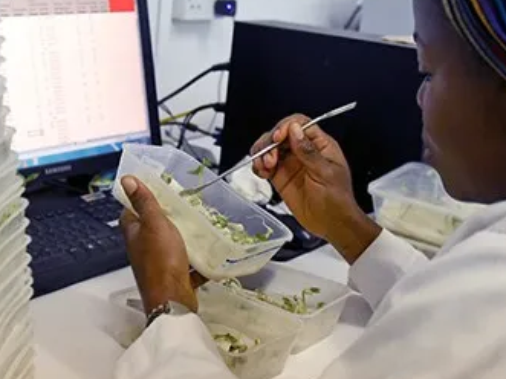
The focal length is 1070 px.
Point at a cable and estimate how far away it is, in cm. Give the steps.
Location: (193, 81)
Endpoints: (158, 103), (230, 63)
Apparent span = sqrt((230 - 158)**2 + (103 - 63)**2) = 82 px
Physical span ~ 12.0 cm
Depth = focal length * physical span / apparent span = 1070 * 12.0 / 82 = 156.6 cm
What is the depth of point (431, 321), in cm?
72.3
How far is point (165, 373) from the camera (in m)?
0.847
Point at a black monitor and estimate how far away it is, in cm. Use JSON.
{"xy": [75, 45], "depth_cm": 126.9}
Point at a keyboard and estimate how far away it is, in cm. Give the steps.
Location: (74, 240)
Endpoints: (31, 266), (121, 210)
Apparent span = sqrt((121 - 31)**2 + (266 - 210)**2) = 106 px
Physical span ~ 11.3 cm
Depth = focal length * physical span / apparent span = 1070 * 11.3 / 106 = 114.1 cm
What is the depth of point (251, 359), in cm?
93.1
